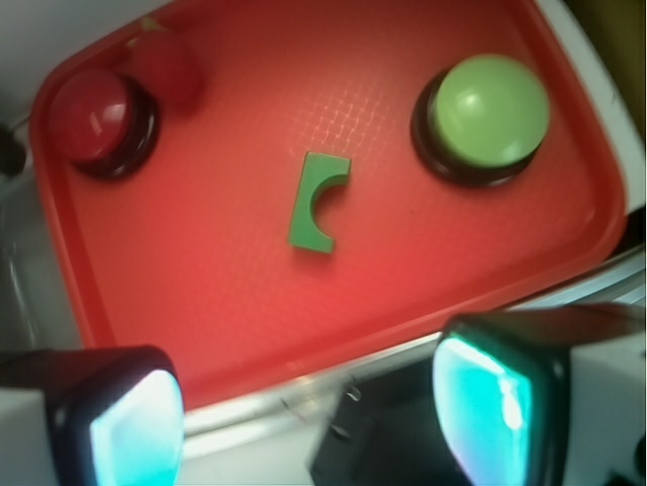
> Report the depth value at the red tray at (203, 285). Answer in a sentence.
I'd estimate 9.5 in.
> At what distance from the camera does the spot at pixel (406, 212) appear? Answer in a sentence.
It's about 9.0 in away.
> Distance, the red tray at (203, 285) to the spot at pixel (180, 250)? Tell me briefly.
About 1.2 in, straight-line.
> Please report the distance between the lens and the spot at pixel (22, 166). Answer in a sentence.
I'd say 10.6 in.
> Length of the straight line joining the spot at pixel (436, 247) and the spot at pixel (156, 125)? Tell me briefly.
Somewhere around 8.7 in.
